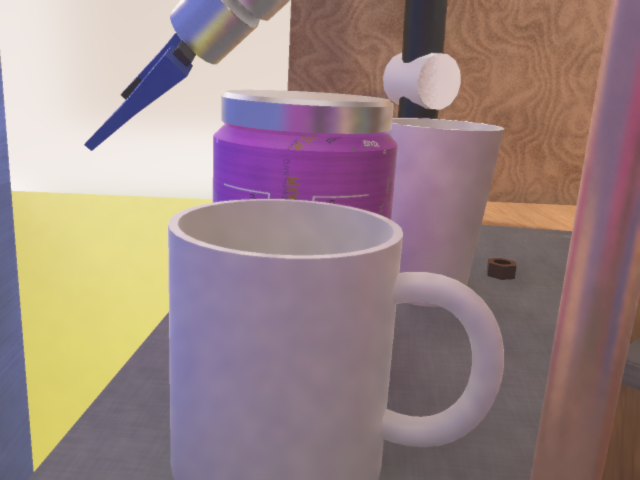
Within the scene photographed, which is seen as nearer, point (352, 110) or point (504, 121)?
point (352, 110)

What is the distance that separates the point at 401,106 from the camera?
2.118 ft

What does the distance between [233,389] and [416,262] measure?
0.704 feet

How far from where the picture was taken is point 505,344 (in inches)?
13.44

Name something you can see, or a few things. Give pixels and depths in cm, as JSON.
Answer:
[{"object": "nut", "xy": [501, 268], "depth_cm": 44.6}, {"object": "mug", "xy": [301, 342], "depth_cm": 18.1}]

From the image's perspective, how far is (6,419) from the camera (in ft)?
2.338

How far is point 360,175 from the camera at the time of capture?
265mm

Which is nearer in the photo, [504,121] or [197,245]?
[197,245]

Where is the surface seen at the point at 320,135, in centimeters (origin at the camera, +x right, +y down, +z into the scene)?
(0.0, -4.3, 25.8)

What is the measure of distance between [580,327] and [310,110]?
131mm

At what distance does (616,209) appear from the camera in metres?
0.178

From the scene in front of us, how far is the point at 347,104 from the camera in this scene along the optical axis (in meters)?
0.258

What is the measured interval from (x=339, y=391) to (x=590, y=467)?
0.279ft

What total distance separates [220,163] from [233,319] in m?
0.114

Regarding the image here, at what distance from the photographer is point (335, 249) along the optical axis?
9.66 inches

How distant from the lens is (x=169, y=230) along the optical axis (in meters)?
0.197

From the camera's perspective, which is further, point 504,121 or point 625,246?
point 504,121

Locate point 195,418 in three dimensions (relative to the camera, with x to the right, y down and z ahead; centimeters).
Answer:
(-3.9, 5.6, 19.7)
